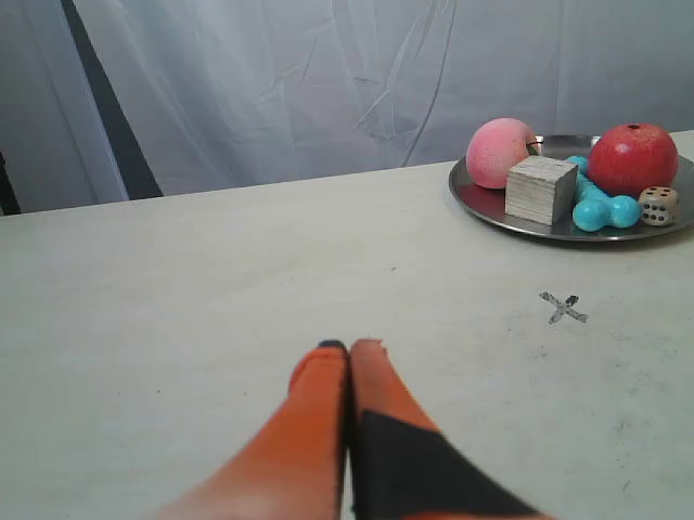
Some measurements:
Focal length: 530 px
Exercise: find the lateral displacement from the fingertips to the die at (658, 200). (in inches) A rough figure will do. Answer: Approximately 11 inches right.
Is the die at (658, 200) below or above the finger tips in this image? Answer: In the image, the die at (658, 200) is above the finger tips.
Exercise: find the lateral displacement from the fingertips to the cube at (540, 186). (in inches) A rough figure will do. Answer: Approximately 7 inches right.
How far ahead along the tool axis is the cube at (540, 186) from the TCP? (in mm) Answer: 379 millimeters forward.
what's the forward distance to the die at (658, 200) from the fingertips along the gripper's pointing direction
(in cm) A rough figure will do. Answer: About 35 centimeters, forward only.
